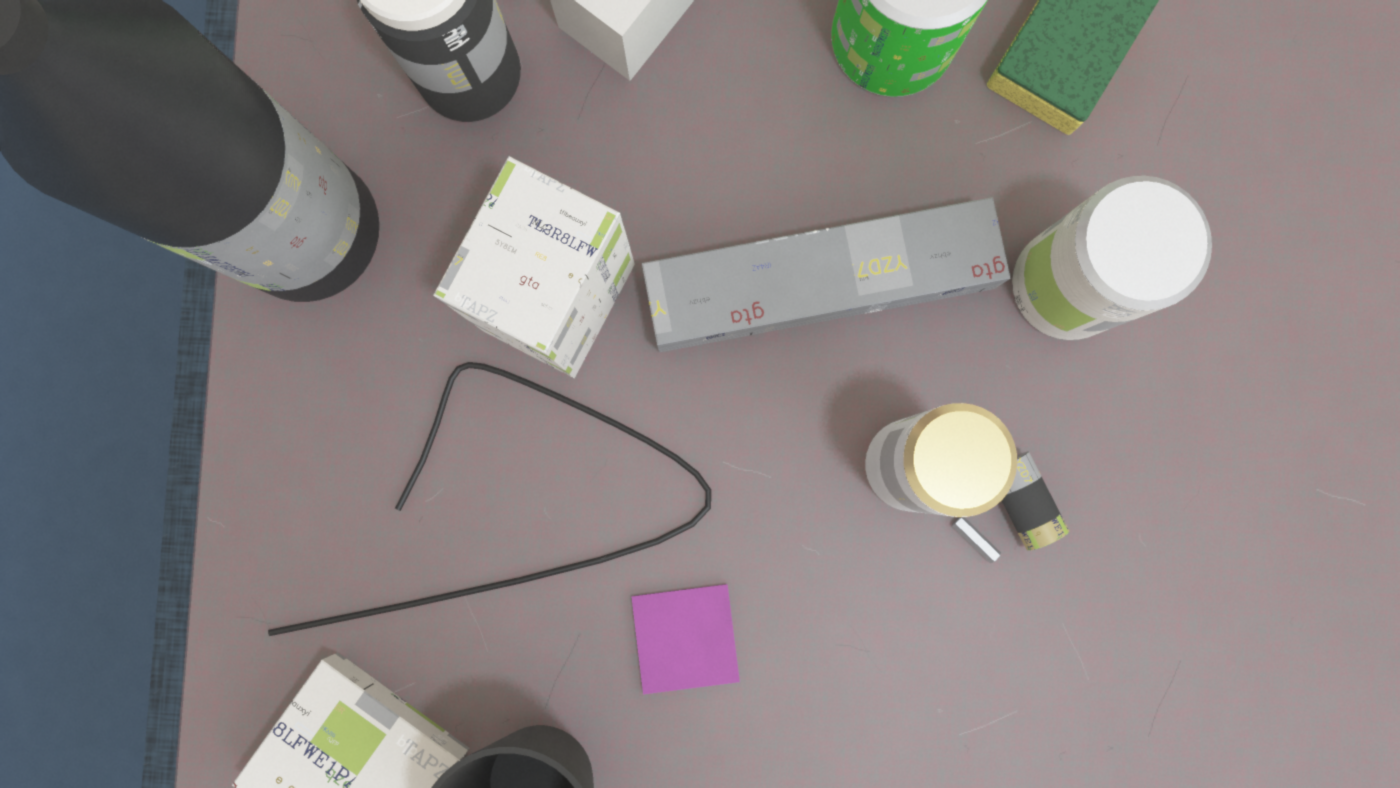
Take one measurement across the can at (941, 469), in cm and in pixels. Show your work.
Physical span ≈ 5.0 cm
Edge pixels: (941, 406), (941, 514)
Apparent span = 514 − 406 = 108 px
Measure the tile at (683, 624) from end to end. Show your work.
Physical span ≈ 5.5 cm
Edge pixels: (679, 590), (691, 687)
Apparent span = √((691 − 679)² + (687 − 590)²) = 98 px
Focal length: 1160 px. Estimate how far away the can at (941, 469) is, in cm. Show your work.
Depth = focal length × physical span / apparent span = 1160 × 5.0 / 108 = 53.7 cm
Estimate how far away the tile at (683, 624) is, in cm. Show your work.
Depth = focal length × physical span / apparent span = 1160 × 5.5 / 98 = 65.1 cm
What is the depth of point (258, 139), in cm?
49.5
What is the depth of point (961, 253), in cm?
64.3
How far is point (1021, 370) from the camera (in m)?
0.674
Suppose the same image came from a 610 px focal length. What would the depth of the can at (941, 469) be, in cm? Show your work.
Depth = focal length × physical span / apparent span = 610 × 5.0 / 108 = 28.2 cm
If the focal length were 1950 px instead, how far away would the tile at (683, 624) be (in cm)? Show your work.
Depth = focal length × physical span / apparent span = 1950 × 5.5 / 98 = 109.4 cm
